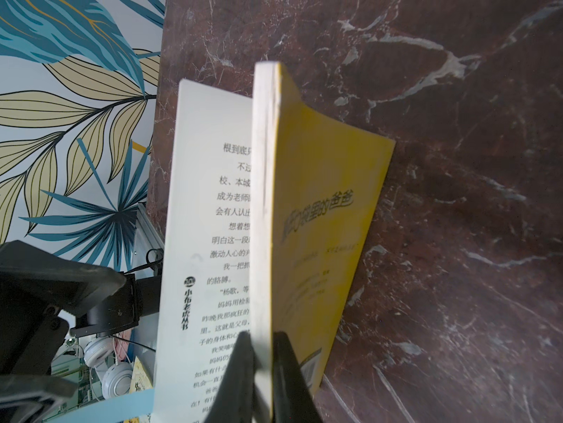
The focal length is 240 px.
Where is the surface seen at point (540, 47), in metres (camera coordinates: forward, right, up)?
(0.128, 0.127, 0.076)

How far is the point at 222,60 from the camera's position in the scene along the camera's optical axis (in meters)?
0.326

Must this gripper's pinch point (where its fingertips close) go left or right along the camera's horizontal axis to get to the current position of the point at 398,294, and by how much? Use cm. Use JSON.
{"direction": "right", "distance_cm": 9.0}

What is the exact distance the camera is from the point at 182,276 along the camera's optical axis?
124 millimetres

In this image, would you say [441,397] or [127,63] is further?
[127,63]

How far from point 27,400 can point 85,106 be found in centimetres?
58.6

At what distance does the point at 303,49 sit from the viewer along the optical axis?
227mm

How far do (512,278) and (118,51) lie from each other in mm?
702

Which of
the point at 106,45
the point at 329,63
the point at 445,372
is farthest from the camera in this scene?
the point at 106,45

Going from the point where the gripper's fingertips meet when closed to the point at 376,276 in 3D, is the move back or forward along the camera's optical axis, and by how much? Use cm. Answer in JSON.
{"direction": "forward", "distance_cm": 9.1}

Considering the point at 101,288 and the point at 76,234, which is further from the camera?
the point at 76,234

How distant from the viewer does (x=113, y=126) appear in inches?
21.10

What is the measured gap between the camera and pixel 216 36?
334 mm

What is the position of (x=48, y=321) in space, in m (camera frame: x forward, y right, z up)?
(0.155, -0.166, -0.073)

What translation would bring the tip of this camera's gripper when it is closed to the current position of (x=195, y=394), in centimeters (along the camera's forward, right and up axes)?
(4.8, -4.6, -5.6)

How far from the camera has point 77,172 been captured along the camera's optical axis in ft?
1.705

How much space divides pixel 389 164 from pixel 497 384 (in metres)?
0.132

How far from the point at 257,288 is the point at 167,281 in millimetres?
72

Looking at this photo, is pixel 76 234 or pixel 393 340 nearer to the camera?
pixel 393 340

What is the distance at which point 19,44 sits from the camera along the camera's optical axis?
0.390 metres

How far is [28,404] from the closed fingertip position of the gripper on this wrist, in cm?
11.4

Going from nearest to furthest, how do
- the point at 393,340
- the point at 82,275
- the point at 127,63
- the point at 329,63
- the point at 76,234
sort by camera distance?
the point at 82,275, the point at 393,340, the point at 329,63, the point at 127,63, the point at 76,234

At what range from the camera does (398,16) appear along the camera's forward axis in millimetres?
171

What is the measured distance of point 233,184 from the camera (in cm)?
12.2

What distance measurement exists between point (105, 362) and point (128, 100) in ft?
2.327

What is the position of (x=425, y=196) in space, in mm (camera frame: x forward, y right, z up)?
(163, 93, 9)

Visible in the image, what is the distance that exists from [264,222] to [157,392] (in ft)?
0.448
